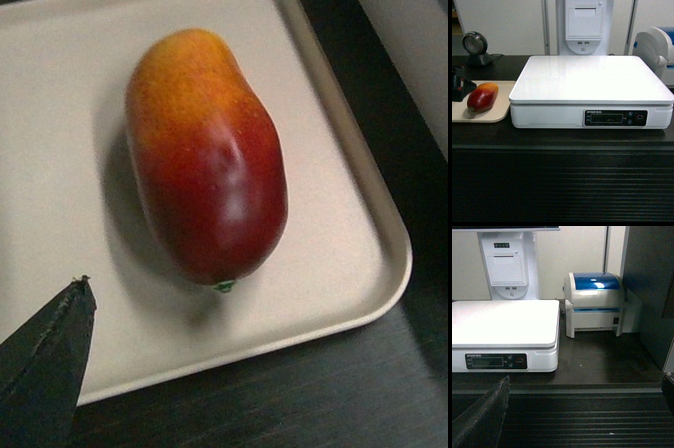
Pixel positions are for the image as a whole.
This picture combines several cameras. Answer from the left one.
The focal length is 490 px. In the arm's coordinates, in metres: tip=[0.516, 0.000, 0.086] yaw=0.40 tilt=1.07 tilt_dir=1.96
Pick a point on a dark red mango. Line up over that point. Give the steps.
Dark red mango: pixel (209, 162)
Going straight down, the gripper lands at: (273, 386)
Gap right in the image ≈ -0.021 m
Gap up in the image ≈ 0.068 m
Image right, in the arm's axes = (cos(yaw), sin(yaw)) = (cos(0.40), sin(0.40)) = (0.921, 0.389)
Image up, in the arm's axes = (-sin(yaw), cos(yaw)) = (-0.389, 0.921)
Move = gap right × image right + gap up × image up = -0.021 × (0.921, 0.389) + 0.068 × (-0.389, 0.921) = (-0.046, 0.054) m
Goal = tip + move = (0.516, 0.000) + (-0.046, 0.054) = (0.470, 0.054) m
Distance to move = √((-0.046)² + 0.054²) = 0.071 m
Lined up before moving (within 0.02 m)? 0.071 ≥ 0.02, so no
